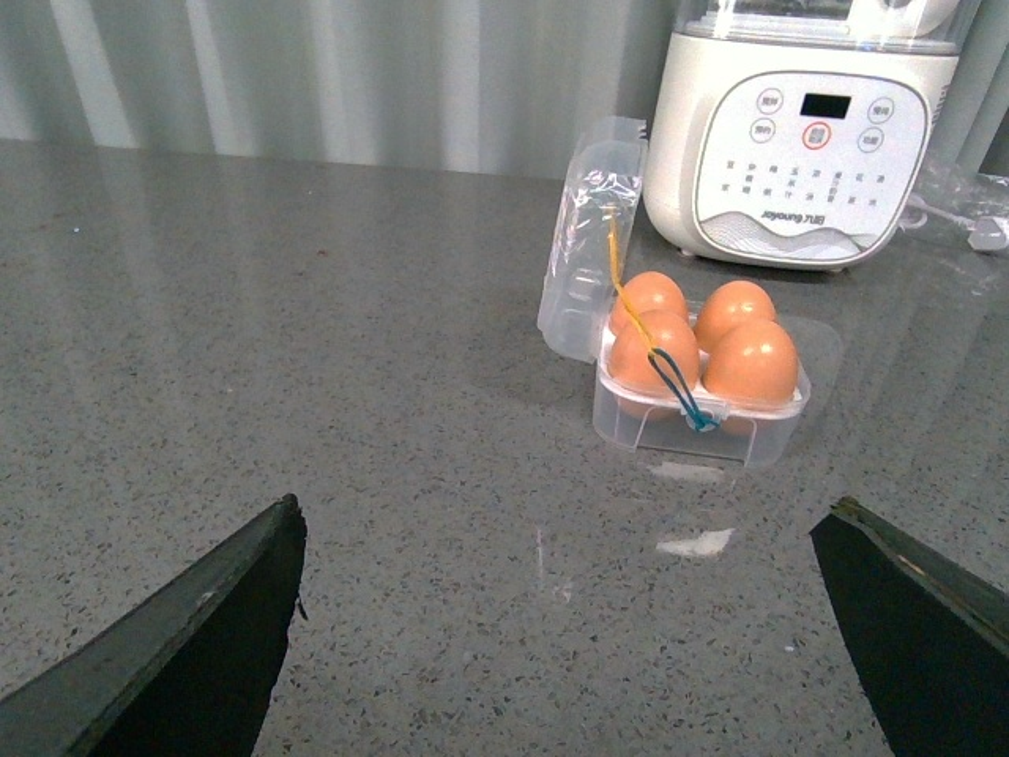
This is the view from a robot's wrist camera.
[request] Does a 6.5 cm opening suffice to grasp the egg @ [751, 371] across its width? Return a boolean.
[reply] True
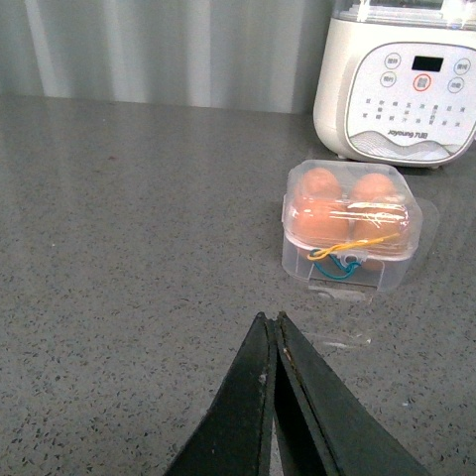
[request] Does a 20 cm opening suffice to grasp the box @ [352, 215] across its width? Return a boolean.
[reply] True
